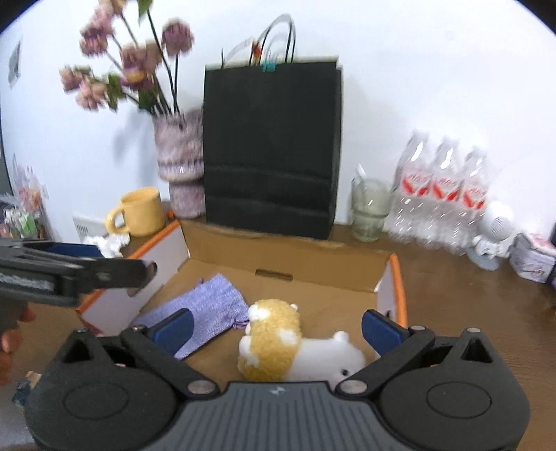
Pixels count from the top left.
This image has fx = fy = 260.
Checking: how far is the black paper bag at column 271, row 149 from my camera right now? 0.421 meters
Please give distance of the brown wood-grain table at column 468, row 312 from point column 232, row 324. 0.352 meters
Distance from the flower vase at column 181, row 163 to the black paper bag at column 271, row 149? 0.202 meters
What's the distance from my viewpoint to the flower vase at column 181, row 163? 0.489 meters
